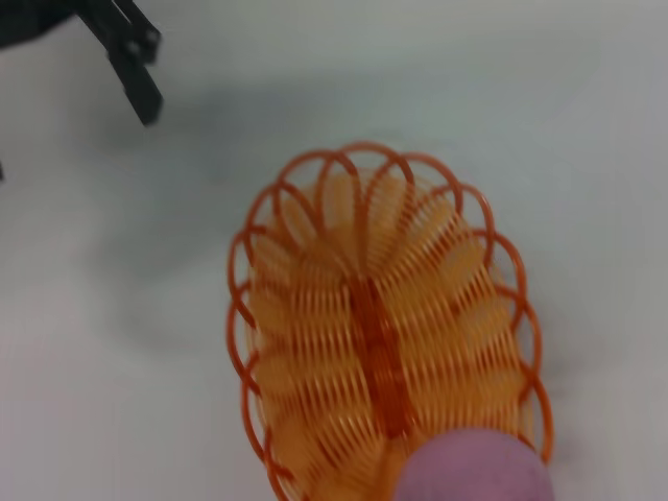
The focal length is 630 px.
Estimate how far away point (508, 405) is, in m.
0.26
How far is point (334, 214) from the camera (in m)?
0.30
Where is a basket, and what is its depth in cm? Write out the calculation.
Location: (377, 308)
Edges: (228, 350), (526, 289)
Size in the image = √((526 - 228)² + (350 - 289)²) = 304 px
Physical size ≈ 14.2 cm
Depth = focal length · physical size / size in the image = 630 · 14.2 / 304 = 29.4 cm
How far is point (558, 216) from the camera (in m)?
0.33
